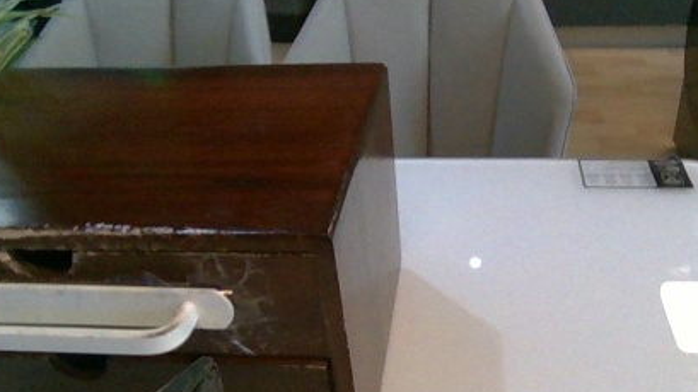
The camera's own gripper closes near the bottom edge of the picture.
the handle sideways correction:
Left by 234 mm.
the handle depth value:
397 mm.
